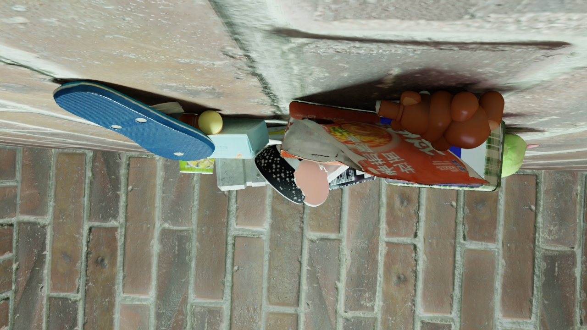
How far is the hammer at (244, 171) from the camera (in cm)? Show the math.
Edge pixels: (217, 185), (267, 181)
Physical size across the line of sight ≈ 11.9 cm
Size in the image = √((267 − 217)² + (185 − 181)²) = 50 px
Focal length ≈ 420 px
Depth = focal length × physical size ÷ size in the image = 420 × 11.9 ÷ 50 = 100.0 cm
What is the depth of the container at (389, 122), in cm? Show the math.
Edge pixels: (379, 118), (461, 153)
Physical size across the line of sight ≈ 13.7 cm
Size in the image = √((461 − 379)² + (153 − 118)²) = 89 px
Depth = focal length × physical size ÷ size in the image = 420 × 13.7 ÷ 89 = 64.7 cm
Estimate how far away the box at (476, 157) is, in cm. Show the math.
Edge pixels: (385, 182), (505, 124)
Physical size across the line of sight ≈ 22.1 cm
Size in the image = √((505 − 385)² + (182 − 124)²) = 133 px
Depth = focal length × physical size ÷ size in the image = 420 × 22.1 ÷ 133 = 69.8 cm
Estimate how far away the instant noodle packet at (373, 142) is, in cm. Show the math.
Edge pixels: (285, 136), (488, 182)
Physical size across the line of sight ≈ 26.1 cm
Size in the image = √((488 − 285)² + (182 − 136)²) = 208 px
Depth = focal length × physical size ÷ size in the image = 420 × 26.1 ÷ 208 = 52.7 cm
